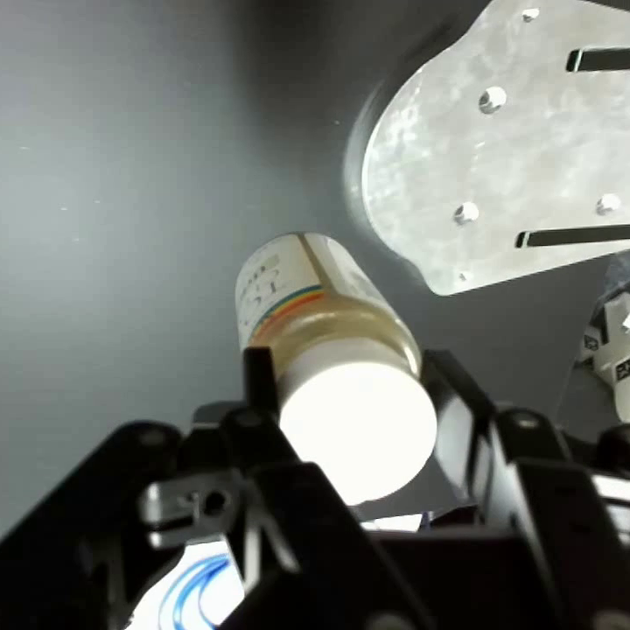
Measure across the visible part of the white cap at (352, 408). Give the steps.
Real span ≈ 4.3 cm
Edges: (313, 346), (402, 487)
Span in the image = √((402 - 313)² + (487 - 346)²) = 167 px
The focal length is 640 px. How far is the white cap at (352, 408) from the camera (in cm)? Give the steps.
Depth = focal length · real span / span in the image = 640 · 4.3 / 167 = 16.5 cm
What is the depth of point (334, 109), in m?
0.38
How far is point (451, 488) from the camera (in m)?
0.59
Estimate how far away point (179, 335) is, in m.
0.44
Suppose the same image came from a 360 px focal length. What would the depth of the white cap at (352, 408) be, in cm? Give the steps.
Depth = focal length · real span / span in the image = 360 · 4.3 / 167 = 9.3 cm
